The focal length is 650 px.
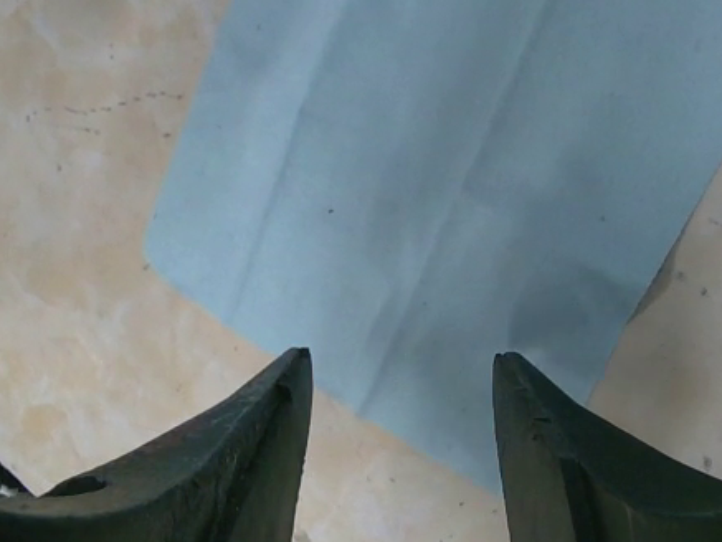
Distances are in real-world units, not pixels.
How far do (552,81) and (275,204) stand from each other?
82mm

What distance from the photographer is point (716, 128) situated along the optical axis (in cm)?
13.0

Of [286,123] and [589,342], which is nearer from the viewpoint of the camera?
[589,342]

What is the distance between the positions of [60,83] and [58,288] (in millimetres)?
68

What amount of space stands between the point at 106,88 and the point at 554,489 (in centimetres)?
18.4

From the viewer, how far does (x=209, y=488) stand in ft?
0.26

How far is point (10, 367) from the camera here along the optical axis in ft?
0.81

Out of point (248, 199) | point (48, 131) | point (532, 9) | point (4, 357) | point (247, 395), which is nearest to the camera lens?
point (247, 395)

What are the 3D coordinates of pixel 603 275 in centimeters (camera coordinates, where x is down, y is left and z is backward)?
(0.1, -5.6, -14.4)

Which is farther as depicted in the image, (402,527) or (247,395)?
(402,527)

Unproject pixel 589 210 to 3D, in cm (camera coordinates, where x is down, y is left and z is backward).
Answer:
(-1.4, -5.2, -14.4)

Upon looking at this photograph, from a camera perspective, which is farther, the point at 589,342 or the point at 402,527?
the point at 402,527

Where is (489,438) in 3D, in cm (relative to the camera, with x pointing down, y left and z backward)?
(4.3, -3.3, -16.1)

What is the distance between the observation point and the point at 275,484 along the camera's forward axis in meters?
0.11

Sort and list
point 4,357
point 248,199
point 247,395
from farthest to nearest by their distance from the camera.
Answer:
point 4,357 → point 248,199 → point 247,395

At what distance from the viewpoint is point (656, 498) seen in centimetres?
6.8

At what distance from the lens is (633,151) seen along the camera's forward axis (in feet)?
0.45

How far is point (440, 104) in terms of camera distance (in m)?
0.16

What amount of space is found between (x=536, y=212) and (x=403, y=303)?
0.04 m

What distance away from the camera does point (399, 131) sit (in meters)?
0.16

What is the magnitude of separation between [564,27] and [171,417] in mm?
163

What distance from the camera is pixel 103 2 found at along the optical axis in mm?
206

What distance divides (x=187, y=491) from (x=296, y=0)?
0.14 meters
